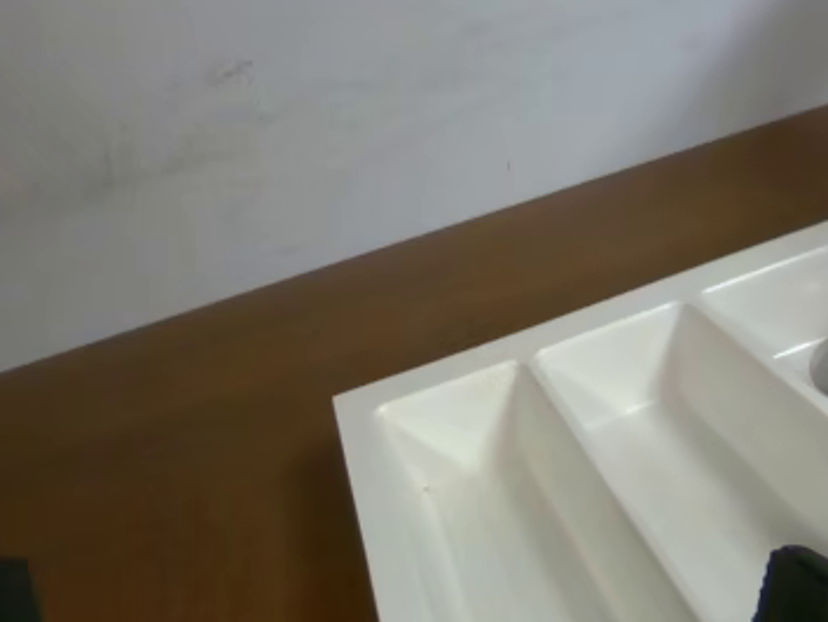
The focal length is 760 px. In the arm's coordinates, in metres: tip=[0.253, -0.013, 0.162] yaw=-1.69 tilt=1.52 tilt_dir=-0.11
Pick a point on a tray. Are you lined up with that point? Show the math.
Tray: pixel (592, 464)
Where the gripper would land if lowered vertically: below the picture
Offset right in the picture ≈ 0.039 m
Offset up in the picture ≈ 0.168 m
Picture right, in the arm's axes = (cos(yaw), sin(yaw)) = (cos(-1.69), sin(-1.69)) = (-0.119, -0.993)
Picture up, in the arm's axes = (-sin(yaw), cos(yaw)) = (0.993, -0.119)
Move = offset right · picture right + offset up · picture up = 0.039 · (-0.119, -0.993) + 0.168 · (0.993, -0.119) = (0.162, -0.059) m
Target = tip + move = (0.253, -0.013) + (0.162, -0.059) = (0.415, -0.072) m
Distance to move = √(0.162² + (-0.059)²) = 0.172 m
Lined up (within 0.02 m)? 0.172 ≥ 0.02, so no
